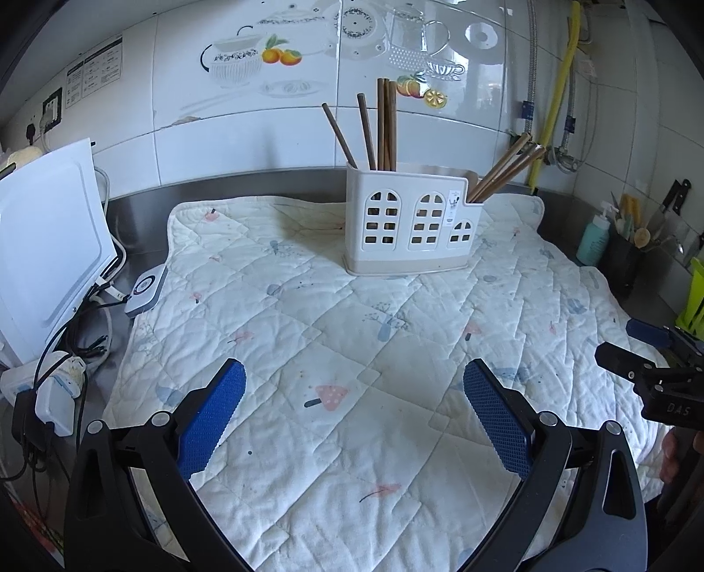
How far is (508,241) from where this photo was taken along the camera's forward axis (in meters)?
0.493

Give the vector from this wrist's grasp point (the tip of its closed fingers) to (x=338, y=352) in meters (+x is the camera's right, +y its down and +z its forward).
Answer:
(-0.016, 0.030, 0.124)

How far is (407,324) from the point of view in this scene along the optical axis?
0.289m

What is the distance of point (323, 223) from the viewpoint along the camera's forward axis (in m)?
0.450

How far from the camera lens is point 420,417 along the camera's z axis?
20.0cm

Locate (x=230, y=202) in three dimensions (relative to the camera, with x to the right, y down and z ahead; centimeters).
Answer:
(-20.6, -13.7, 40.2)

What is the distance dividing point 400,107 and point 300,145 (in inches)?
7.25

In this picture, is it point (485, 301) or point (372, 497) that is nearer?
point (372, 497)

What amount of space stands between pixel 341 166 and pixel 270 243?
18.0cm

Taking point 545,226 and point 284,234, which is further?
point 545,226

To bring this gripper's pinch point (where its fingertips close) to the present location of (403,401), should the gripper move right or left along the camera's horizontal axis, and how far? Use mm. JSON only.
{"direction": "right", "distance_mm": 41}

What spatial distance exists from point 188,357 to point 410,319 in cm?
24.2

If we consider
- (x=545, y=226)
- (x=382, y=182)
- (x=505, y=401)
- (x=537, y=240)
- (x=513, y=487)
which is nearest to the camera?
(x=505, y=401)

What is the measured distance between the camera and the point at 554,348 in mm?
257

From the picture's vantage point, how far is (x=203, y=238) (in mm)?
412

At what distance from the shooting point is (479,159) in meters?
0.469

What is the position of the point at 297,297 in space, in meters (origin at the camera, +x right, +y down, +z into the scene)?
(-0.068, 0.015, 0.317)

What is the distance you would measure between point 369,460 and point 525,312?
27.7 cm

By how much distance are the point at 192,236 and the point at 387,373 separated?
391 mm

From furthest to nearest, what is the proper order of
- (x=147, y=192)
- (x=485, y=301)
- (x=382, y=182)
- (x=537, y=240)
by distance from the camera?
(x=537, y=240) > (x=147, y=192) > (x=485, y=301) > (x=382, y=182)

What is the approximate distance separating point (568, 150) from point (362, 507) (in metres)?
0.745

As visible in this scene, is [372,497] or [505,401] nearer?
[505,401]

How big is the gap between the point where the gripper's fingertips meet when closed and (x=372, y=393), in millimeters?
106

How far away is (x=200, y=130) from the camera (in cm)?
34.8

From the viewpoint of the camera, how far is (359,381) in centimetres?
22.8

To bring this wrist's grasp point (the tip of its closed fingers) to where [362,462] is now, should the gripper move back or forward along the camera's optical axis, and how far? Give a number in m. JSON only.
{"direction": "forward", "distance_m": 0.037}

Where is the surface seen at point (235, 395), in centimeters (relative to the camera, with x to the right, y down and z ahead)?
(-4.7, 4.4, 9.3)
